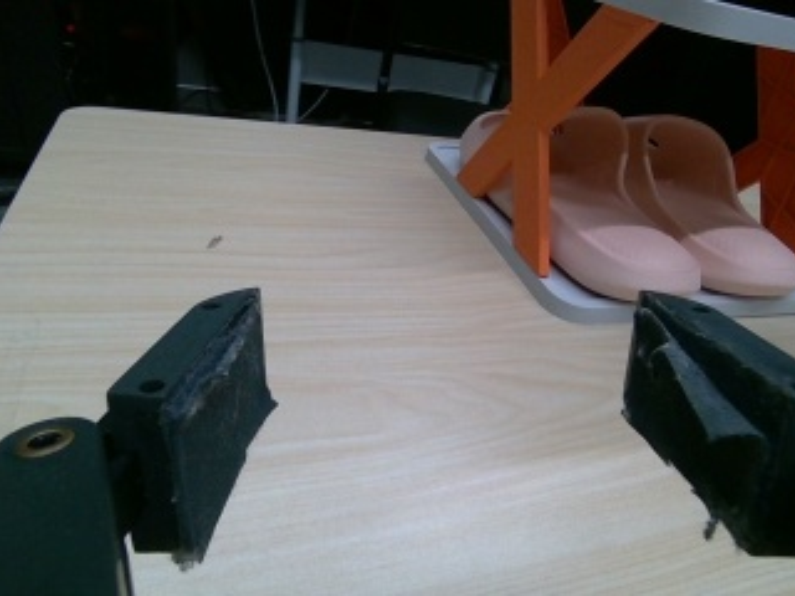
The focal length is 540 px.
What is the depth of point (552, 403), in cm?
26.2
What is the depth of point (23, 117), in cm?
129.9
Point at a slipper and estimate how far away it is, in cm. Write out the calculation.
Position in the image: (681, 192)
Edge pixels: (643, 118), (757, 293)
Size in the image = √((757 - 643)² + (293 - 118)²) = 209 px
Real size ≈ 15.1 cm
Distance from the camera = focal length × real size / size in the image = 540 × 15.1 / 209 = 39.0 cm
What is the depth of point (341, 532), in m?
0.19
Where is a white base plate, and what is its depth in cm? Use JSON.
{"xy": [567, 301], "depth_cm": 32.0}
